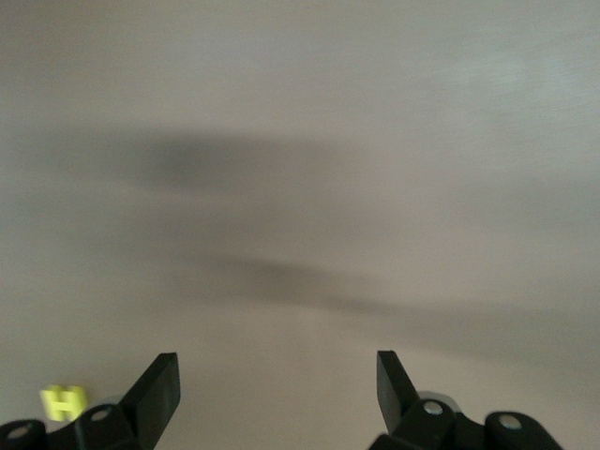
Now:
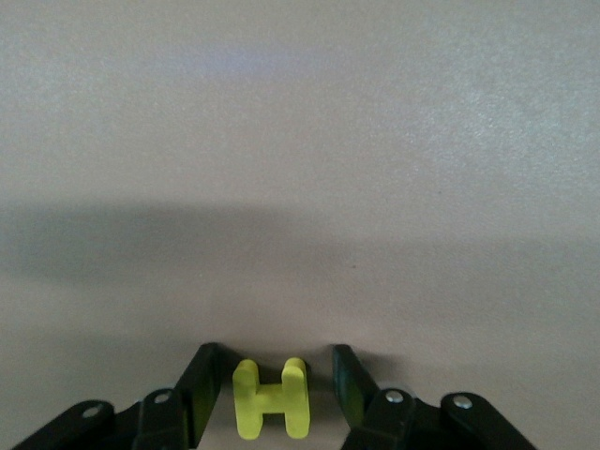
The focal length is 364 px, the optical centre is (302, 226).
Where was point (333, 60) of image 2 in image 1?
[65, 252]
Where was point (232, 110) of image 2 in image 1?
[26, 270]
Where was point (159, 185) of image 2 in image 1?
[1, 300]
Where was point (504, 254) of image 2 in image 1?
[156, 344]
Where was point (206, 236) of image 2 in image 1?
[26, 324]
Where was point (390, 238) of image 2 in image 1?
[105, 332]
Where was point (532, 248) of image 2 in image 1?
[167, 343]
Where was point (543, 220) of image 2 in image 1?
[169, 331]
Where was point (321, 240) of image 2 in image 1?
[75, 330]
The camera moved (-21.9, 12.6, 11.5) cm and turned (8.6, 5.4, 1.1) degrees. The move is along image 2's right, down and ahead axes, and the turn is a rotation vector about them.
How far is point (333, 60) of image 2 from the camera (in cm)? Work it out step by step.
Match in image 1: (65, 252)
Lens distortion: small
Without the rotation = (65, 252) rotated by (-8.6, -5.4, -1.1) degrees = (7, 317)
Shift in x = 7 - 333 = -326 px
Pixels from centre = 7 - 302 = -295 px
Depth = (focal length * move right - pixels from centre * move ahead) / shift = (364 * (-21.9) - (-295) * 11.5) / (-326) = (-7971.6 - (-3392.5)) / (-326) = -4579.1 / (-326) = 14.0 cm
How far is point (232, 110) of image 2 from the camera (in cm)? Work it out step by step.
Match in image 1: (26, 270)
Lens distortion: small
Without the rotation = (26, 270) rotated by (-8.6, -5.4, -1.1) degrees = (-42, 340)
Shift in x = -42 - 232 = -274 px
Pixels from centre = -42 - 302 = -344 px
Depth = (focal length * move right - pixels from centre * move ahead) / shift = (364 * (-21.9) - (-344) * 11.5) / (-274) = (-7971.6 - (-3956)) / (-274) = -4015.6 / (-274) = 14.7 cm
